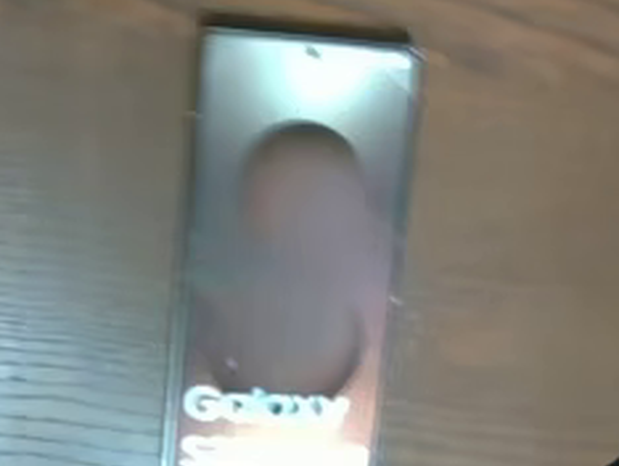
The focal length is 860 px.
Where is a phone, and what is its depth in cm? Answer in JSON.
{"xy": [305, 131], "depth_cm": 30.5}
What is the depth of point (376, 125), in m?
0.306
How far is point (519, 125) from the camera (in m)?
0.317
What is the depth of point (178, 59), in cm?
29.6
